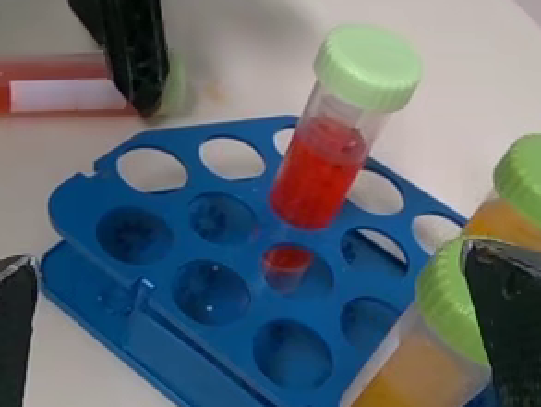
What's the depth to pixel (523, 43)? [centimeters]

55.3 centimeters

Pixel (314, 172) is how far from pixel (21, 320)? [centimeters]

19.2 centimeters

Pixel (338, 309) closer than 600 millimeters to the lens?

yes

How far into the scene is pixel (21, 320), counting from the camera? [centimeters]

9.0 centimeters

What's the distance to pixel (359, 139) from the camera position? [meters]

0.265 meters

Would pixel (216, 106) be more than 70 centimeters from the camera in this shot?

no

